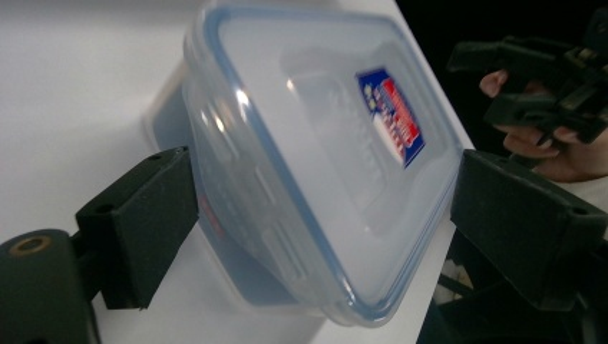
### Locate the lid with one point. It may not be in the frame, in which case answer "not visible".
(x=323, y=144)

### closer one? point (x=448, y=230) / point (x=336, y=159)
Closer: point (x=336, y=159)

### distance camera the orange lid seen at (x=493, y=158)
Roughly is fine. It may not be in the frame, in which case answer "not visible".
not visible

